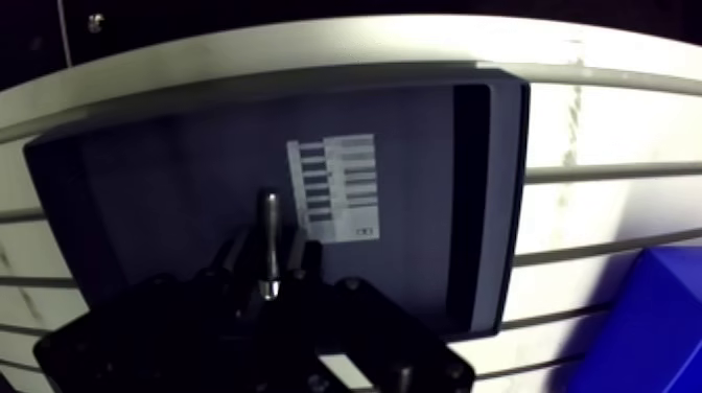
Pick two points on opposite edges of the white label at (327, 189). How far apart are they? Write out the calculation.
Real size ~ 3.5 cm
Edge pixels: (293, 192), (376, 186)
Apparent size = sqrt((376 - 293)**2 + (192 - 186)**2) = 83 px
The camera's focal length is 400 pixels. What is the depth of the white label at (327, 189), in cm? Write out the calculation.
Distance from the camera = focal length * real size / apparent size = 400 * 3.5 / 83 = 16.9 cm
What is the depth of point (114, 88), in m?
0.15
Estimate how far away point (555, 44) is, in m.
0.15
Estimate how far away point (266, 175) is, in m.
0.17
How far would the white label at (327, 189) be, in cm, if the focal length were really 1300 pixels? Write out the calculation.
Distance from the camera = focal length * real size / apparent size = 1300 * 3.5 / 83 = 54.8 cm
